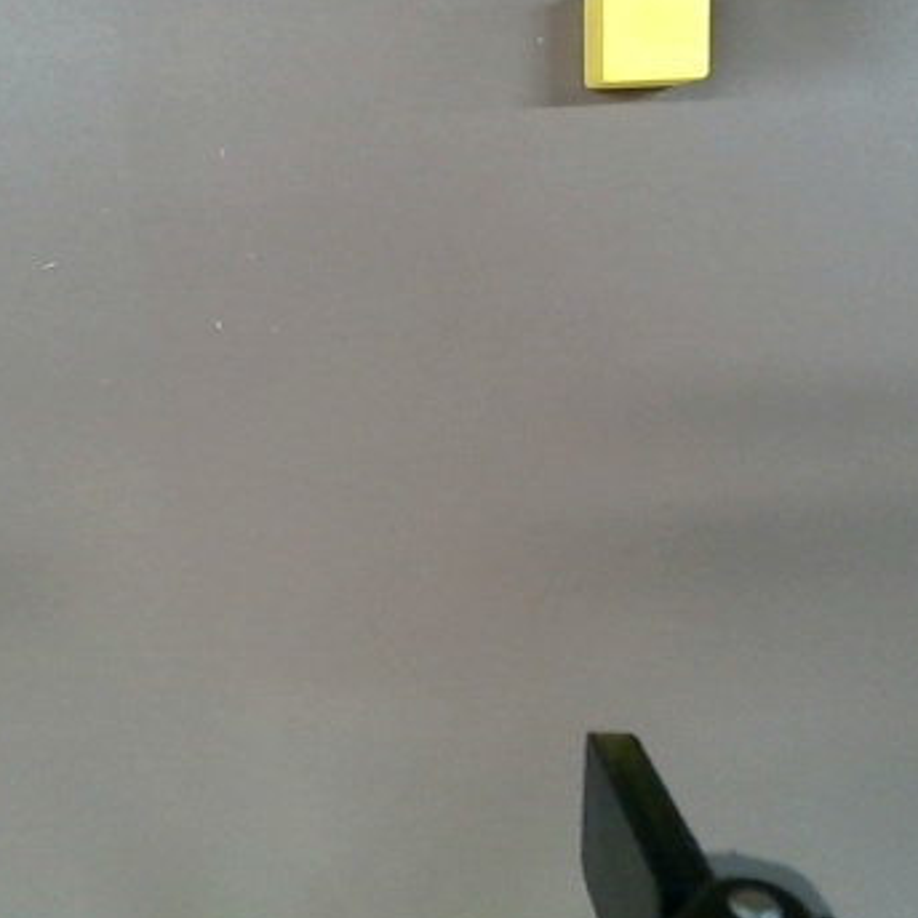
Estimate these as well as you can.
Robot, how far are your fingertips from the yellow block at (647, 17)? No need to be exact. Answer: 42 centimetres
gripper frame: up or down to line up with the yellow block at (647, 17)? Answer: up
